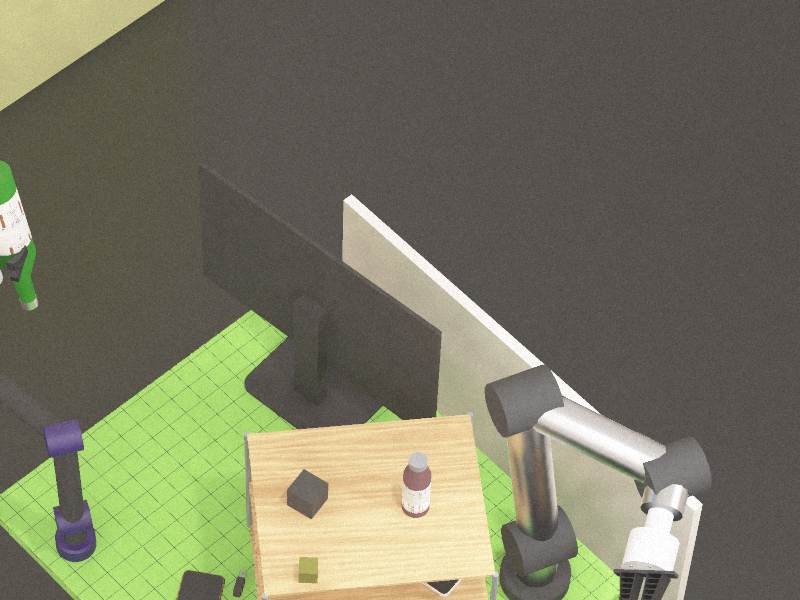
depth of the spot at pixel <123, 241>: 22.3 ft
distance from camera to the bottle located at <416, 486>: 16.4 ft
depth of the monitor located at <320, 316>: 17.4 ft
